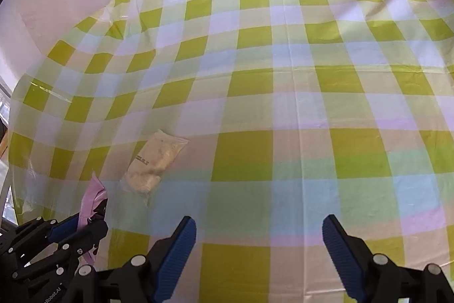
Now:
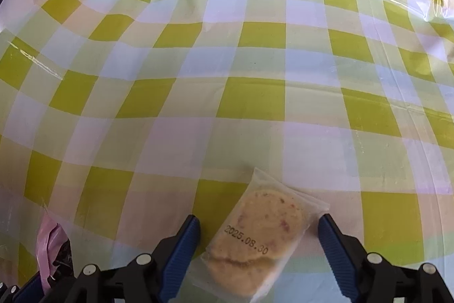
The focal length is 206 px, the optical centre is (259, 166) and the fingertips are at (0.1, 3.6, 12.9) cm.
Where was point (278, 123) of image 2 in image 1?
[182, 104]
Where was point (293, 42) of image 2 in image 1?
[210, 48]
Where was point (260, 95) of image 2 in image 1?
[177, 90]
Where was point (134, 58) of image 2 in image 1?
[114, 82]
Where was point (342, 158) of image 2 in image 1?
[213, 115]
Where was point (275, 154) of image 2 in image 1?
[175, 121]
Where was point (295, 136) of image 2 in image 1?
[189, 109]
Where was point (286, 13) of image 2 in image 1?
[209, 26]
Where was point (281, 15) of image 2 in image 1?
[206, 30]
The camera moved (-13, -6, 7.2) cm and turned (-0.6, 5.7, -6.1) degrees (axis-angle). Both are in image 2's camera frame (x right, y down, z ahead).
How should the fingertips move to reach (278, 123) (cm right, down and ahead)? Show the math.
Same point in image 1: (182, 104)
Lens distortion: too large to triangulate
Depth by eye ~ 16.0 cm
Right of the camera = (x - centre x) * depth / focal length = (278 - 259) * 16.0 / 206 = 1.5 cm
Down from the camera = (y - centre y) * depth / focal length = (123 - 166) * 16.0 / 206 = -3.3 cm
Offset = (right, down, depth) - fingertips = (1.5, -3.3, 16.0) - (0.1, 3.6, 12.9) = (1.4, -6.9, 3.1) cm
Is that point where the fingertips would close? no
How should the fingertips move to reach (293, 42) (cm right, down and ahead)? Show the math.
Same point in image 1: (210, 48)
Lens distortion: too large to triangulate
Depth by eye ~ 21.2 cm
Right of the camera ~ 4.0 cm
Down from the camera ~ -14.9 cm
Offset = (right, down, depth) - fingertips = (4.0, -14.9, 21.2) - (0.1, 3.6, 12.9) = (3.9, -18.5, 8.3) cm
Is that point where the fingertips would close? no
